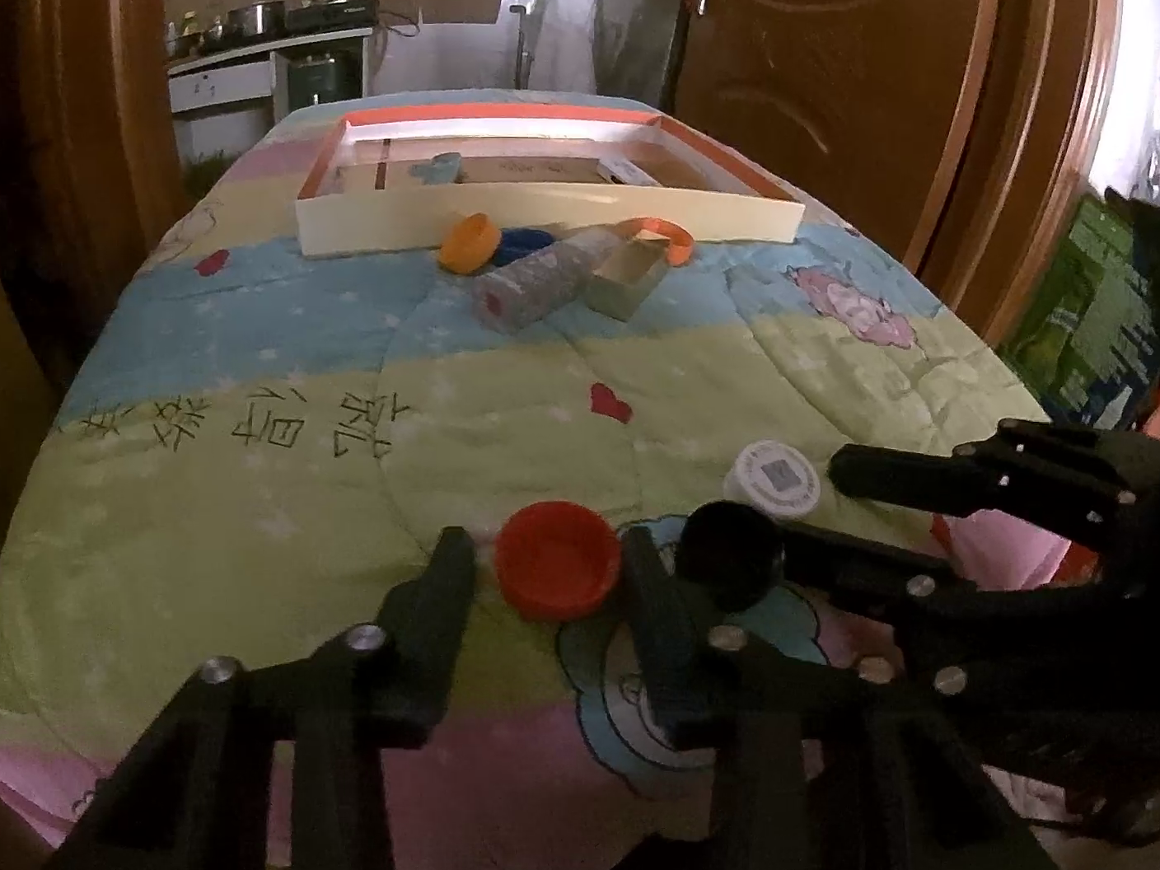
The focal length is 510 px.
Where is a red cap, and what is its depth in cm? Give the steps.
Position in the image: (555, 560)
Opposite edges: (493, 561), (619, 561)
Span in pixels = 619 − 493 = 126 px
Physical span ≈ 2.9 cm
Distance = focal length × physical span / span in pixels = 510 × 2.9 / 126 = 11.7 cm
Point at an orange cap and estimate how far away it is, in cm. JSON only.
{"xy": [469, 240], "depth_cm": 22.0}
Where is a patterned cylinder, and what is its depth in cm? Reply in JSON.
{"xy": [535, 288], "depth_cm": 19.5}
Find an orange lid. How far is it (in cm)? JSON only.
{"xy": [679, 239], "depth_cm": 25.2}
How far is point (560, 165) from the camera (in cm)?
34.5
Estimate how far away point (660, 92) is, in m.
1.21
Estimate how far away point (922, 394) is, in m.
0.20
